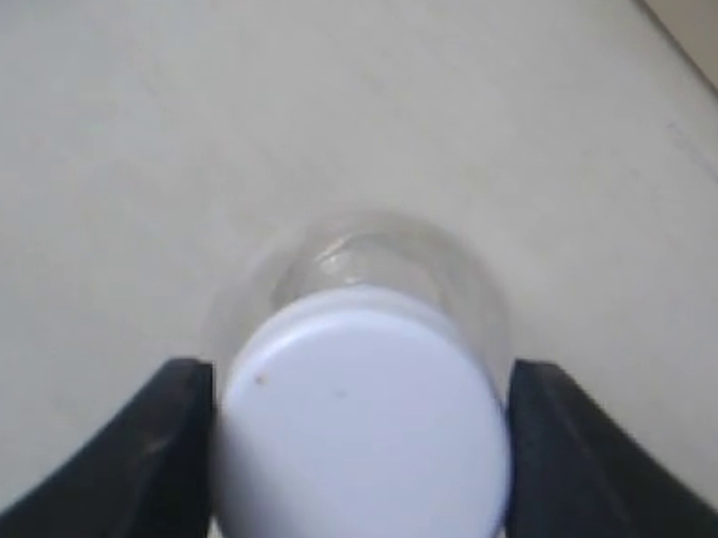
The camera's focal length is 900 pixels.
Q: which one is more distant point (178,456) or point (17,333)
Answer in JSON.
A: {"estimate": "point (17,333)"}
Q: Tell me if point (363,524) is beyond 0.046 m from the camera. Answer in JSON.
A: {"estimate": true}
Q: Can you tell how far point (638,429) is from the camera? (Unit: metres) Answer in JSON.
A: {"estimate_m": 0.282}
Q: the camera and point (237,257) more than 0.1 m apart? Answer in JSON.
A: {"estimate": true}
